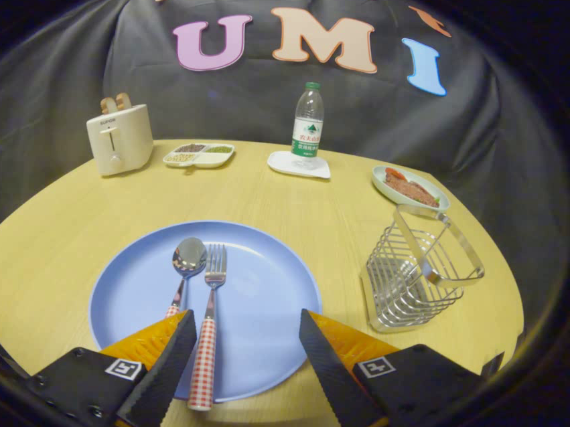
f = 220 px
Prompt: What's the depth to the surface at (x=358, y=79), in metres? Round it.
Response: 0.58

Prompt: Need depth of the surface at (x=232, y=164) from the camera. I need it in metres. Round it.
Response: 0.49

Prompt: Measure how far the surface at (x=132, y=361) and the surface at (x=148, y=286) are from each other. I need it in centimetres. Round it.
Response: 14

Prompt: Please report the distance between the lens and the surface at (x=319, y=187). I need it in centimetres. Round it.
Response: 43

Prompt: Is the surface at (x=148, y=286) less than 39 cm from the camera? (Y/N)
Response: Y

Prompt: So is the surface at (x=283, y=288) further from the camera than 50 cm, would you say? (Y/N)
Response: N

